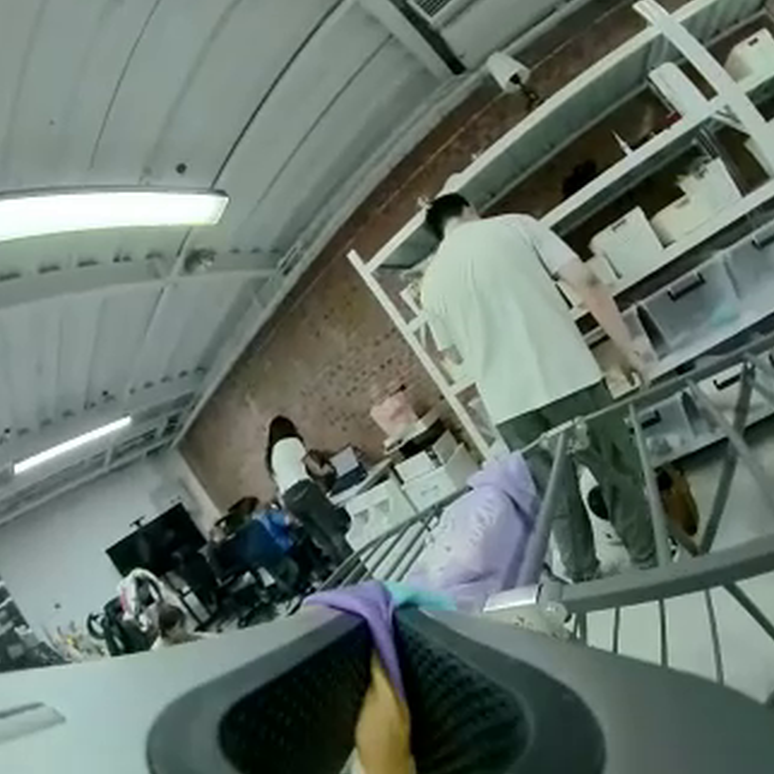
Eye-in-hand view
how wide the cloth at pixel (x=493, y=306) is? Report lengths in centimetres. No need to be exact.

42 cm

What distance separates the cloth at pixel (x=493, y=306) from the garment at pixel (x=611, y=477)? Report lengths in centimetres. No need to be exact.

61 cm

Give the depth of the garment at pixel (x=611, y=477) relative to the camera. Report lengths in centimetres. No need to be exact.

62 cm

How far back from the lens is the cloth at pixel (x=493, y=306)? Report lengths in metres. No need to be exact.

1.02 m

